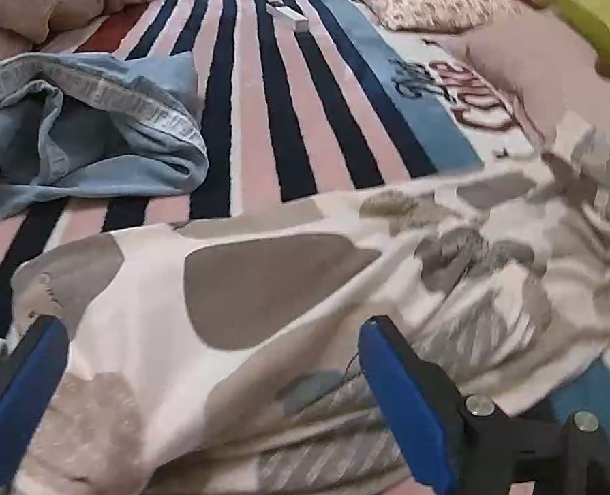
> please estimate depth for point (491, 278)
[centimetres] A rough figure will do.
23
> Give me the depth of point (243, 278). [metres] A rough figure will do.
0.21
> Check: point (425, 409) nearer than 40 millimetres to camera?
no
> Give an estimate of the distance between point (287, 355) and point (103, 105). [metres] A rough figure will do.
0.26
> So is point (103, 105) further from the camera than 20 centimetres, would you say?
yes
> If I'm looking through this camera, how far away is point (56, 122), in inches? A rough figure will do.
12
